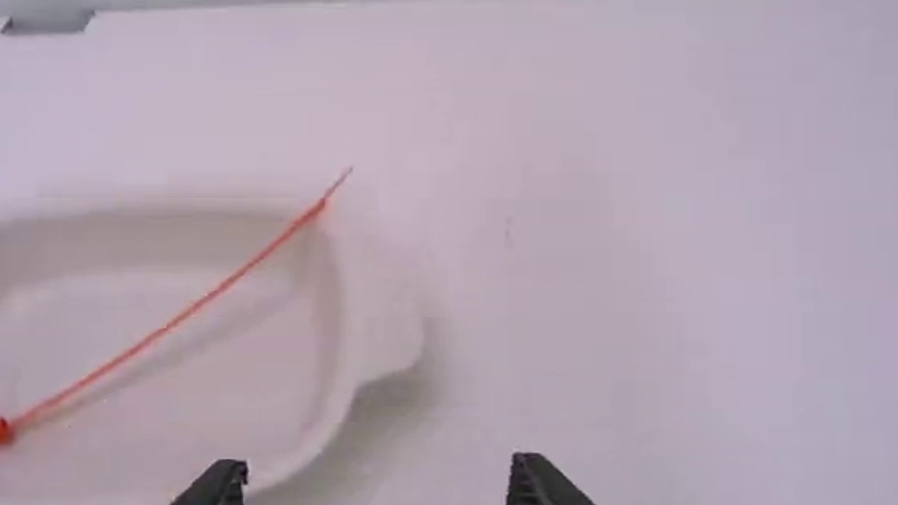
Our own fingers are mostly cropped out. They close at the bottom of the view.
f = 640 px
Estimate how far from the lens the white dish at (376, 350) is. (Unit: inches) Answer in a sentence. Measured from the camera, the white dish at (376, 350) is 9.5 inches away.
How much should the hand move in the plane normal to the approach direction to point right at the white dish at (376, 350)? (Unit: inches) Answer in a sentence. In the end effector's frame, pointing the fingers straight at the white dish at (376, 350) calls for a shift of 0.1 inches to the left and 2.5 inches down.
